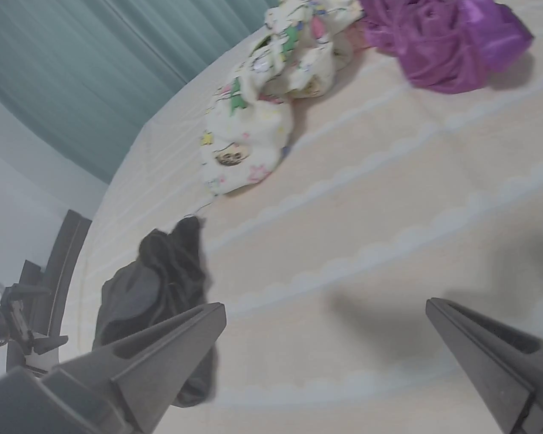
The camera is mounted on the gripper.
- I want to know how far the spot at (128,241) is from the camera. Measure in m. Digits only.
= 0.463
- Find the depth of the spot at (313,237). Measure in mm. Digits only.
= 178
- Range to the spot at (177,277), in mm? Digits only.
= 243
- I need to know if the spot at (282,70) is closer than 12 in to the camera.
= yes
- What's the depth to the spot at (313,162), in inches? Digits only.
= 8.5
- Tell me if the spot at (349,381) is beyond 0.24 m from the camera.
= no
